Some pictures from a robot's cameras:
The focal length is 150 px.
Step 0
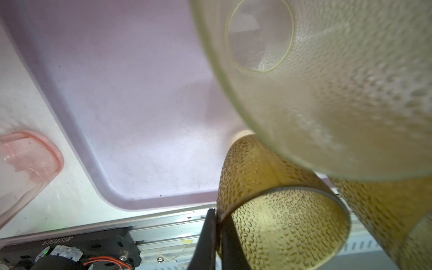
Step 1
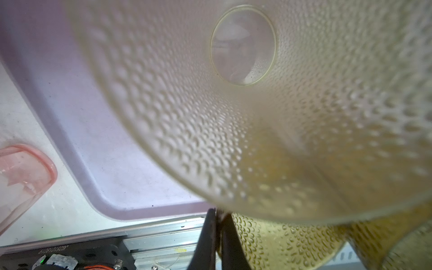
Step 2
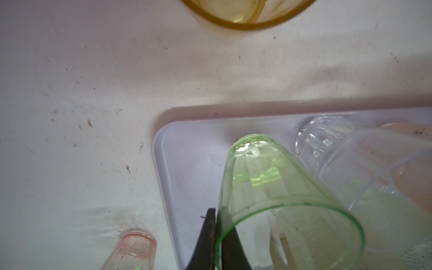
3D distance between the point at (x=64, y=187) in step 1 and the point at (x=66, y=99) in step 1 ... 107 millimeters
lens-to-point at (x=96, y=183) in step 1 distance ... 171 millimeters
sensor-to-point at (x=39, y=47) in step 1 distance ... 120 millimeters
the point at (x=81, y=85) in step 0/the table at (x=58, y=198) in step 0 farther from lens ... The table at (x=58, y=198) in step 0
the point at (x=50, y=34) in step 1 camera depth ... 117 millimeters
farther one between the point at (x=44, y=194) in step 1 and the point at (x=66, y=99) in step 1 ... The point at (x=44, y=194) in step 1
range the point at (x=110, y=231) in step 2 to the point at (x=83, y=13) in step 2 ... 258 millimeters
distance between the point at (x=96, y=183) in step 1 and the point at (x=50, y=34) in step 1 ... 137 millimeters
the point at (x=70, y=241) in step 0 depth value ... 204 millimeters
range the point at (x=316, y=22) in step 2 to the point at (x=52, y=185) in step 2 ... 346 millimeters
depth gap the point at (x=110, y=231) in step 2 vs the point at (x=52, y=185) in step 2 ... 31 millimeters
